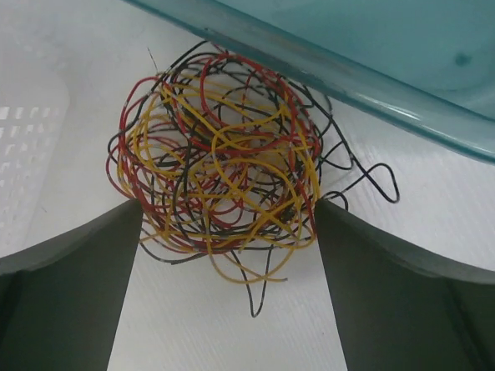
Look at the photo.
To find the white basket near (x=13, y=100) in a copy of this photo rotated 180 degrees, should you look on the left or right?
right
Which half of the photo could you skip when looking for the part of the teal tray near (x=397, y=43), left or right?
left
